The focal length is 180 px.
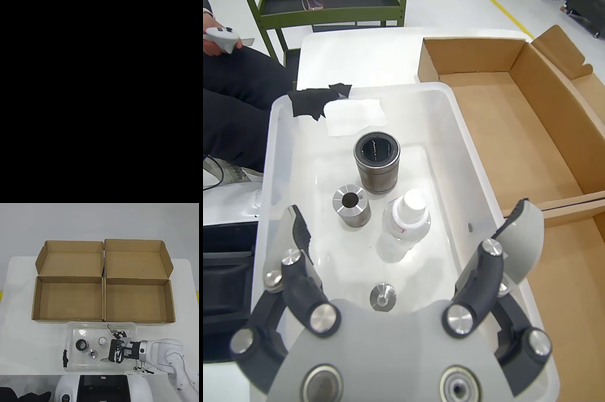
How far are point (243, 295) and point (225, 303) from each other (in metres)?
0.04

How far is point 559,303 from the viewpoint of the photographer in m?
0.21

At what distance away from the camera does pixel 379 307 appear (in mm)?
164

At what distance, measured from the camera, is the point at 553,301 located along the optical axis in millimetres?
216

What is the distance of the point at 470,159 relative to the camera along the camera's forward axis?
0.17 meters

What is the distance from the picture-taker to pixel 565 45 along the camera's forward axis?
32.3 centimetres

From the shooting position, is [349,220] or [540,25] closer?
[349,220]

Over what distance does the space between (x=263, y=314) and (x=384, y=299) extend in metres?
0.11

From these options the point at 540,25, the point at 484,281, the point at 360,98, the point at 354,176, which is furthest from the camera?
the point at 540,25

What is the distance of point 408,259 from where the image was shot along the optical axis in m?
0.23

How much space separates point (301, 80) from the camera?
32.6cm

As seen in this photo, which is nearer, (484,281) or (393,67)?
(484,281)

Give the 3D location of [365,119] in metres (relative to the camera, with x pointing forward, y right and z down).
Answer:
(0.222, -0.050, -0.102)

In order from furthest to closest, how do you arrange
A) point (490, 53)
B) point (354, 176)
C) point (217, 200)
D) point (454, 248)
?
point (217, 200) > point (490, 53) > point (354, 176) > point (454, 248)

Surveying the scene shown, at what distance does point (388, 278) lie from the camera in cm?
21.8

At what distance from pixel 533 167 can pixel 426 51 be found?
0.25m

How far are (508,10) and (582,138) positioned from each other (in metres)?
2.70

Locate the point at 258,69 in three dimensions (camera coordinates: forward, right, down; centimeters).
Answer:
(43.4, -38.8, -34.8)

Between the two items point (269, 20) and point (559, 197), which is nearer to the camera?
point (559, 197)

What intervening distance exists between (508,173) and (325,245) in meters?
0.28

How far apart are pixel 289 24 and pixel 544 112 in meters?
1.03

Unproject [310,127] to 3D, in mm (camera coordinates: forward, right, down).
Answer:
(219, -118, -92)

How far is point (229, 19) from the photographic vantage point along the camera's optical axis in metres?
1.38
